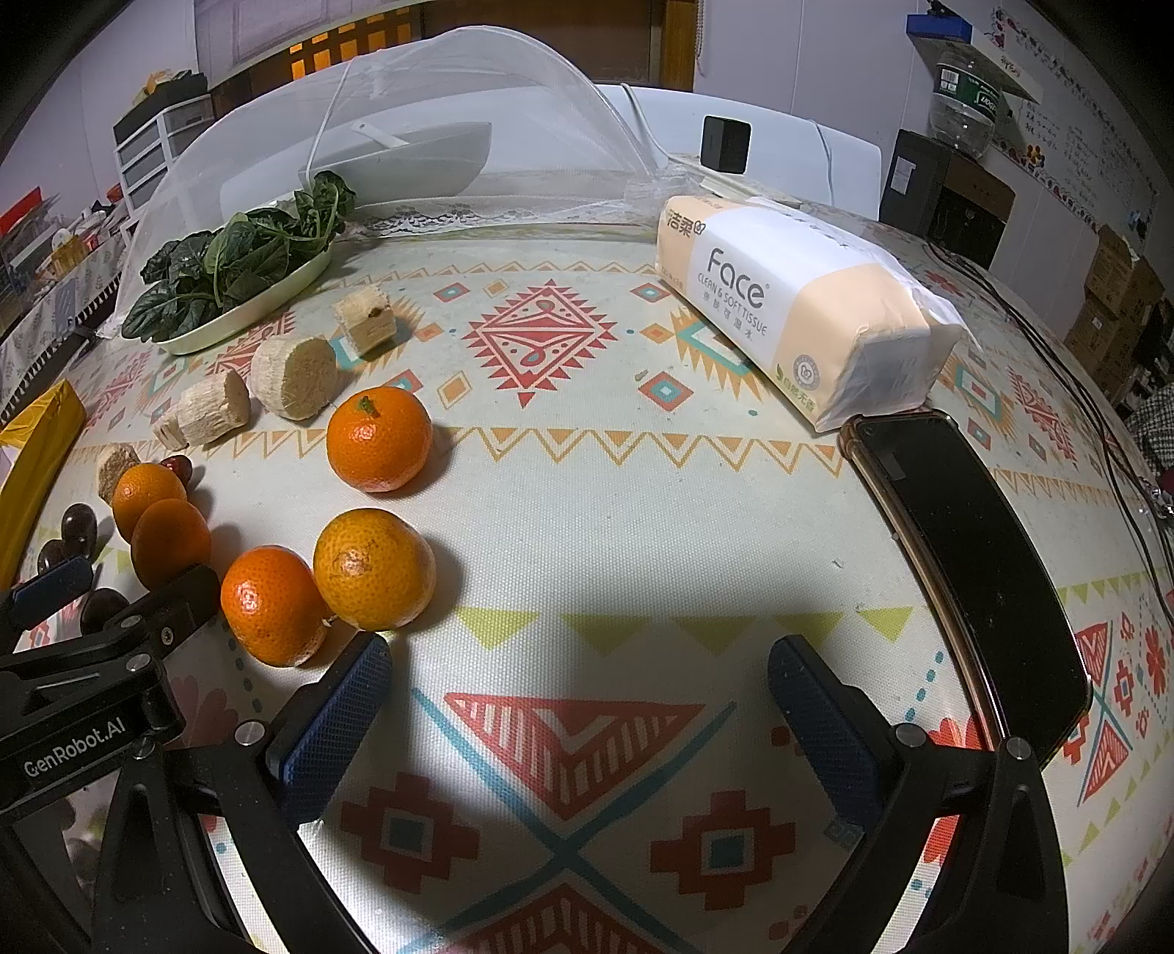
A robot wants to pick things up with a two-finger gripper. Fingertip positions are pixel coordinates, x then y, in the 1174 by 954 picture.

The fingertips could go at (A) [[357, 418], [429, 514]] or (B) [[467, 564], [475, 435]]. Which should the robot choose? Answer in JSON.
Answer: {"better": "A", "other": "misses"}

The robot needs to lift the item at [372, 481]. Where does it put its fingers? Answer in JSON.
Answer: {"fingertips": [[324, 466], [457, 453]]}

